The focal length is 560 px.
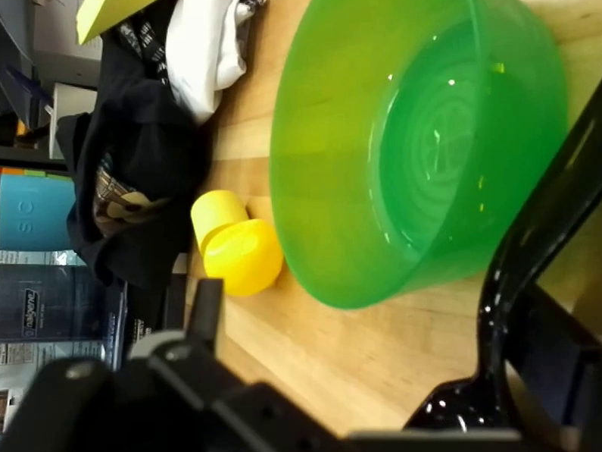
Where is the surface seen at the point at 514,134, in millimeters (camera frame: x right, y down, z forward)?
(54, -23, 145)

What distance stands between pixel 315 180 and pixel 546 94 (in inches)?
4.08

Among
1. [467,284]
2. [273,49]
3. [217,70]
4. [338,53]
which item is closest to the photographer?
[467,284]

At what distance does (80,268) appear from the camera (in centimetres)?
62.6

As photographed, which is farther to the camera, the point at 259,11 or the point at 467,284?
the point at 259,11

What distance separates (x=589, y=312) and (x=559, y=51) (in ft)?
0.251

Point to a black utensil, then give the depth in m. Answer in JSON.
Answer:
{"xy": [586, 167], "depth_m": 0.141}

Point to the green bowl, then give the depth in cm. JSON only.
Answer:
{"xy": [355, 123], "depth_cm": 24.0}

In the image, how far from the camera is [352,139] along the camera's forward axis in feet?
0.793

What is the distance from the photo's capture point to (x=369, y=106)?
0.239 m

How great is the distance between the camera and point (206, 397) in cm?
9.3

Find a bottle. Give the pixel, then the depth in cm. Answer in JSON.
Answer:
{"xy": [41, 305], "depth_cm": 58.5}

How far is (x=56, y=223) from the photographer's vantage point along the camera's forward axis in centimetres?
58.6

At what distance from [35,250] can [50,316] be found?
0.247ft

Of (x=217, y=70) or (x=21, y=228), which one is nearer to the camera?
(x=217, y=70)

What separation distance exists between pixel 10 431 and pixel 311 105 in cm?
17.8

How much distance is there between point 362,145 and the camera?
0.243 m

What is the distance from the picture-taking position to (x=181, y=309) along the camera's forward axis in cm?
51.3

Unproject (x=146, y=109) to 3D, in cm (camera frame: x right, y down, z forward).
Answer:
(-12.1, -9.1, 42.9)

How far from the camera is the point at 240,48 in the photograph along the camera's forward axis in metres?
0.396
